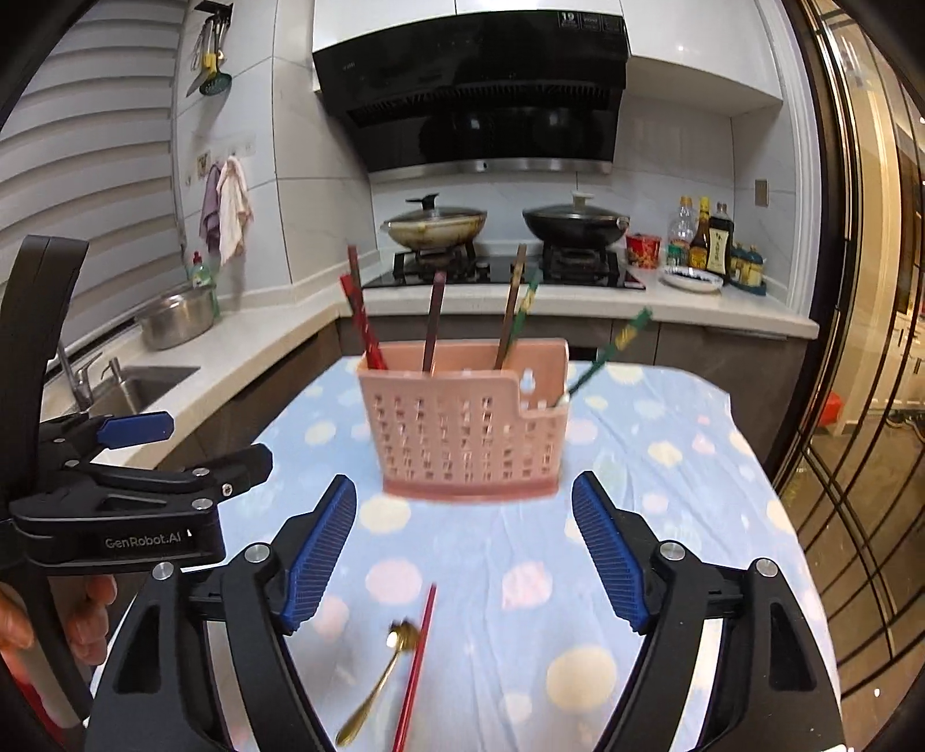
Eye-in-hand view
Panning a tight window horizontally from the red chopstick at [428, 609] toward the green chopstick at [643, 317]: is that a pan to the left or right? Answer in JSON.
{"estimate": "right"}
Ranked by vertical place in the image, with rank 1 nearest the top edge, which of the green chopstick at [643, 317] or the red chopstick at [428, 609] has the lower-numbered rank? Answer in JSON.
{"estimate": "the green chopstick"}
Taking the top-left corner as the origin, which would have the minimum y pixel coordinate, the green chopstick at [643, 317] or the red chopstick at [428, 609]? Answer in JSON.
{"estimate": "the green chopstick"}
Suppose a calibration error shifted a marker from the green chopstick at [643, 317] to the red chopstick at [428, 609]. In which direction is the shift, right or left? Answer in JSON.
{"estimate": "left"}
